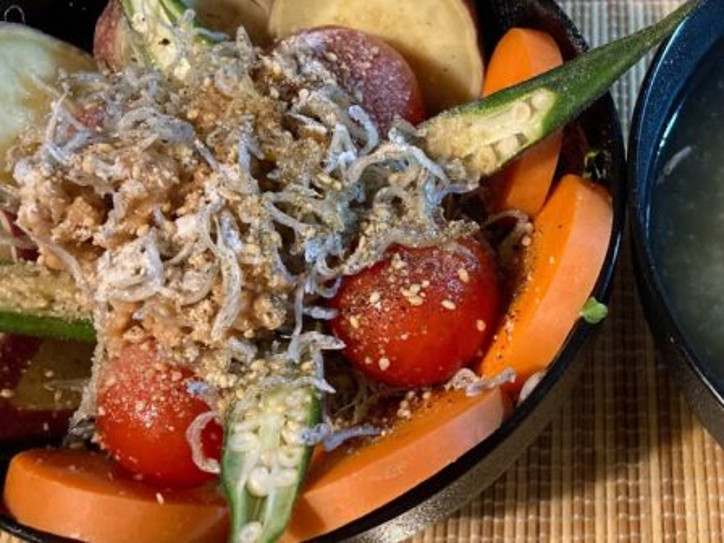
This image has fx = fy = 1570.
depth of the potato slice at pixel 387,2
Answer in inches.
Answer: Approximately 11.8 inches
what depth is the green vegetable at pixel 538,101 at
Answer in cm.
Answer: Approximately 27.8 centimeters
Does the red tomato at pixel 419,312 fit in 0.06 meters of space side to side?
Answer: Yes
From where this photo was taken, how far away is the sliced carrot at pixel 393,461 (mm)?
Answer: Approximately 251 millimeters
